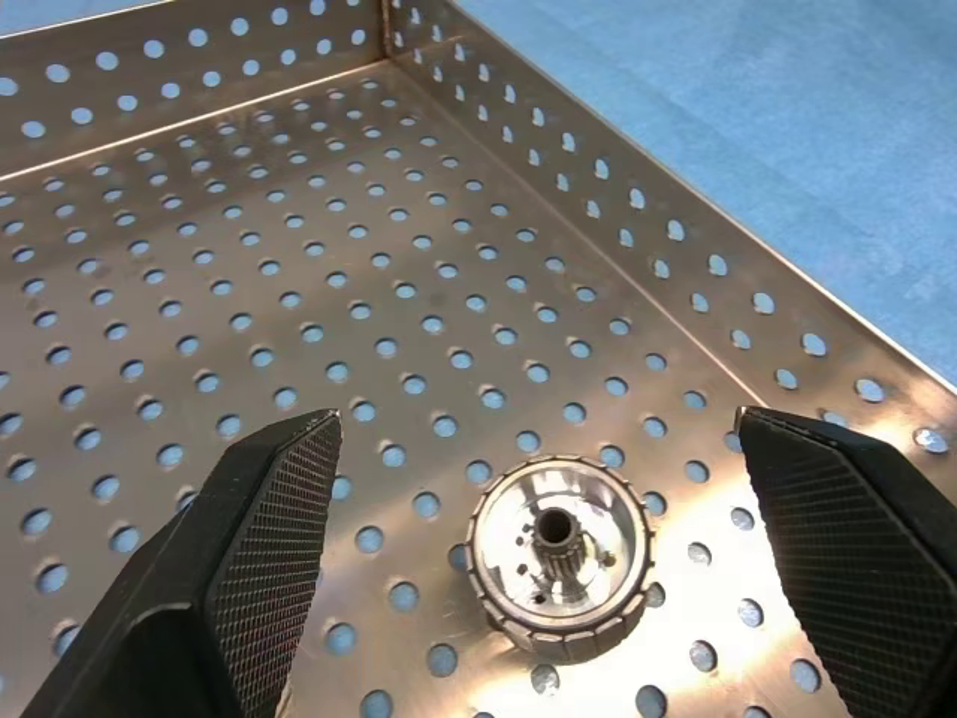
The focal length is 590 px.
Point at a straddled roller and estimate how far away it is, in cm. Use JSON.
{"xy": [558, 575], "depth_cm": 13.7}
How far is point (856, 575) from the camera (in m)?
0.07
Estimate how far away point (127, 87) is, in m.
0.24
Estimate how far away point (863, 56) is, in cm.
33.6
